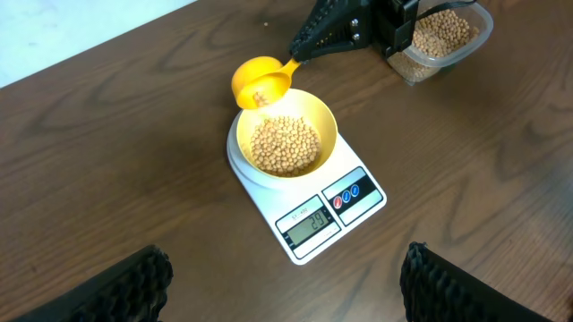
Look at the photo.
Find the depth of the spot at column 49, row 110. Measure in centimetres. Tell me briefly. 43.4 centimetres, roughly.
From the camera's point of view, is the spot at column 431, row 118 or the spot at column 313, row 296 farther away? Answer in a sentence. It would be the spot at column 431, row 118.
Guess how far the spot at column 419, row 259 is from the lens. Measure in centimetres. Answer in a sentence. It's 9.2 centimetres away.
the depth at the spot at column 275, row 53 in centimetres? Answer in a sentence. It's 49.7 centimetres away.
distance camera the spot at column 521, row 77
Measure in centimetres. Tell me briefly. About 50.2 centimetres.
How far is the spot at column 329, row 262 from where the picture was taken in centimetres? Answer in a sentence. That's 36.9 centimetres.
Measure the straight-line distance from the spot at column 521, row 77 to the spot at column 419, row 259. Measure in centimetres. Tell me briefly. About 57.6 centimetres apart.
